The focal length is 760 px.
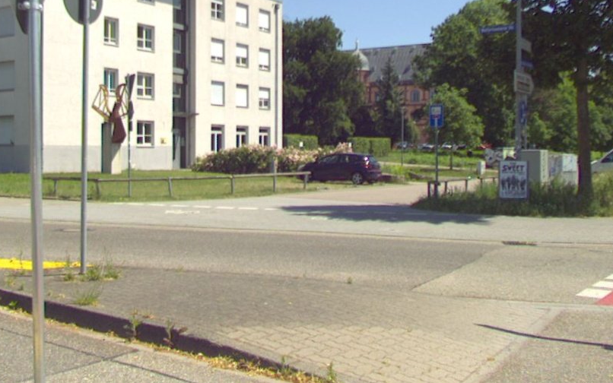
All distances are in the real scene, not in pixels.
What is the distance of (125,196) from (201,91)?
25.2 m

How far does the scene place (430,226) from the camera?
15216 millimetres

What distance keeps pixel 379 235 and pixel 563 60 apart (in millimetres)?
9052

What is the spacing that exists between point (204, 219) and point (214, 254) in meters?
6.14

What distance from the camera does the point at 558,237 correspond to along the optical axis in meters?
13.8

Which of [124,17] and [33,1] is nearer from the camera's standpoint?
[33,1]

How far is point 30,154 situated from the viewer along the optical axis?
3558 centimetres

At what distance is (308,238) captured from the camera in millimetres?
12773

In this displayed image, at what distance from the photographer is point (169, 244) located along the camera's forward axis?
39.2ft

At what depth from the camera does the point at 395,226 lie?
1529 cm

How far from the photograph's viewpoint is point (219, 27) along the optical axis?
48.2 metres

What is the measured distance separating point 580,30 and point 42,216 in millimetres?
14082

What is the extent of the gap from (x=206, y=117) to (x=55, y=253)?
37.3 metres

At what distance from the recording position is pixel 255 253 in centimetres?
1083

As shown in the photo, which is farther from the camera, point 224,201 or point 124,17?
point 124,17

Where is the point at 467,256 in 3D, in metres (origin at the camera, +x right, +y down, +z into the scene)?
(2.16, 0.85, 10.83)

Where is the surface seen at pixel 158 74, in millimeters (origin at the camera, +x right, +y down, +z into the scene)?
(-8616, -6570, 42968)

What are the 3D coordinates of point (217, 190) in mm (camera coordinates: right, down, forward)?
(-3143, -43, 26437)

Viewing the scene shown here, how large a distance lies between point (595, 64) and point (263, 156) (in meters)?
21.5

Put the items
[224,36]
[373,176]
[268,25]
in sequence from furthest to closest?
[268,25] → [224,36] → [373,176]

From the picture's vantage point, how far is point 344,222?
15.9 m

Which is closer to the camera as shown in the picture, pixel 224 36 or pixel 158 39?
pixel 158 39

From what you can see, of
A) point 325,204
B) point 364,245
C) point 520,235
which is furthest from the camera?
point 325,204
